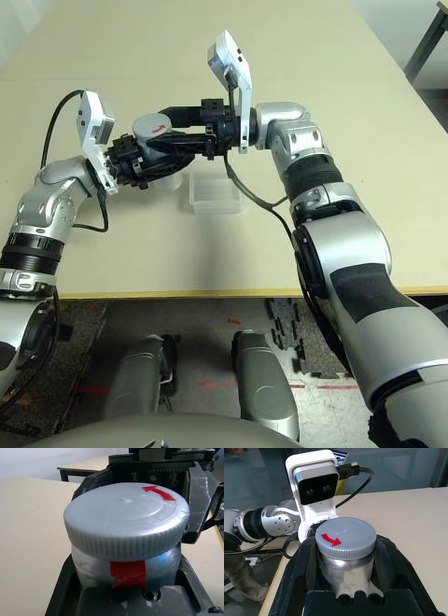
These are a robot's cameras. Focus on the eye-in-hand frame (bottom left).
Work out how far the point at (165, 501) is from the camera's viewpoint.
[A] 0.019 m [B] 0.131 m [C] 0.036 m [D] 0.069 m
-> [D] 0.069 m
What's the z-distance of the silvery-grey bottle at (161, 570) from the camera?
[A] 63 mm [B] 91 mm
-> [A] 63 mm
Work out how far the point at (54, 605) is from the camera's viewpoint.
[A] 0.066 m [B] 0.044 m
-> [A] 0.066 m
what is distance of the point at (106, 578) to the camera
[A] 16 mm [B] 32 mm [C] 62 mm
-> [C] 62 mm
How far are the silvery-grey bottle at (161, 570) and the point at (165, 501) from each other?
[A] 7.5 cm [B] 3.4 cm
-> [B] 3.4 cm
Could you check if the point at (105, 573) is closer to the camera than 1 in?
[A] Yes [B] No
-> [B] No
